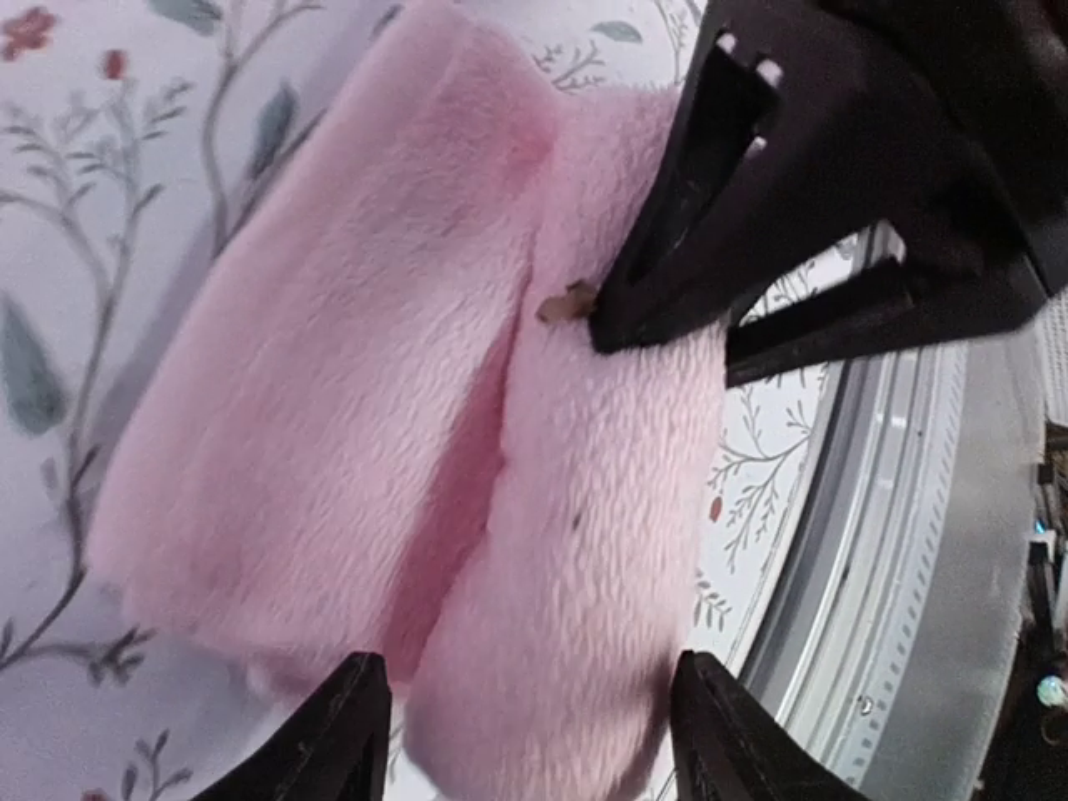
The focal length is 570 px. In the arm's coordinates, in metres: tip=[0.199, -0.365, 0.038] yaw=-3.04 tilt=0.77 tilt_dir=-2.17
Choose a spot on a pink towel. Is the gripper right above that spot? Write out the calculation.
Pink towel: at (387, 463)
Where the gripper would land: (530, 680)
Offset right in the image ≈ -0.019 m
Offset up in the image ≈ 0.040 m
Image right, in the arm's axes = (cos(yaw), sin(yaw)) = (cos(-3.04), sin(-3.04)) = (-0.995, -0.101)
Image up, in the arm's axes = (-sin(yaw), cos(yaw)) = (0.101, -0.995)
Move = offset right × image right + offset up × image up = -0.019 × (-0.995, -0.101) + 0.040 × (0.101, -0.995) = (0.023, -0.038) m
Target = tip + move = (0.199, -0.365) + (0.023, -0.038) = (0.222, -0.403) m
Length of the move = √(0.023² + (-0.038)²) = 0.044 m
Lined up (within 0.02 m)? 0.044 ≥ 0.02, so no
